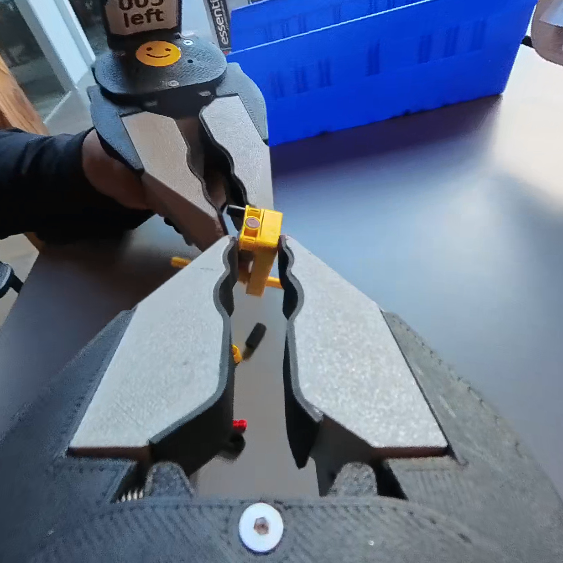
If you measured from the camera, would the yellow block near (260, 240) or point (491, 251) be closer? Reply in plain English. The nearer one is the yellow block near (260, 240).
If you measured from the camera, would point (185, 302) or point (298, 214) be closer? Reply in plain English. The nearer one is point (185, 302).
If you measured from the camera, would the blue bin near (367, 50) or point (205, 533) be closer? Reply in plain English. The nearer one is point (205, 533).
